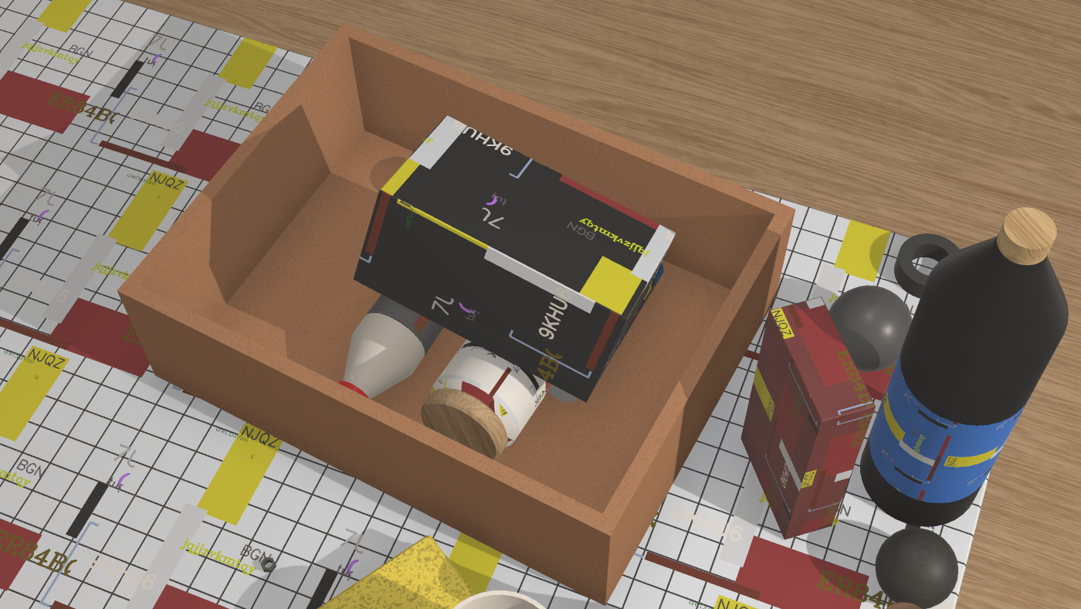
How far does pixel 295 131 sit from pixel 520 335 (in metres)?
0.298

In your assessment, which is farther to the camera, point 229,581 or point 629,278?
point 229,581

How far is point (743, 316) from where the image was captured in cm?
107.9

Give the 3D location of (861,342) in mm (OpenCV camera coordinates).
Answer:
(242, 29, 1107)

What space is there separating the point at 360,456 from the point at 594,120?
54.66 inches

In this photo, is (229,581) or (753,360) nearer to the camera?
(229,581)

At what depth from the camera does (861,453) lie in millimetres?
1115

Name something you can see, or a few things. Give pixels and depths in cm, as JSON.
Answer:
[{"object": "bottle", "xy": [965, 372], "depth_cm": 90.5}, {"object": "ball", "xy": [872, 325], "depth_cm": 110.3}]

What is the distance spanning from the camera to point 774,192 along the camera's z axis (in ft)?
7.521

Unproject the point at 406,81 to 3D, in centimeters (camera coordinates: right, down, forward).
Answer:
(-10.9, -18.2, 120.0)

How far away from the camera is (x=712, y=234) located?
1149 millimetres

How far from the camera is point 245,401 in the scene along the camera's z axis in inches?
43.29

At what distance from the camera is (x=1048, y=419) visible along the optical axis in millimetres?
2068

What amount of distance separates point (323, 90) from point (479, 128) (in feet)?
0.425

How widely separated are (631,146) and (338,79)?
258mm

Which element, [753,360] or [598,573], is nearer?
[598,573]

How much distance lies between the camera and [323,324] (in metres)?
1.180

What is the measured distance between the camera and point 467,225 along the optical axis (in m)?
0.977
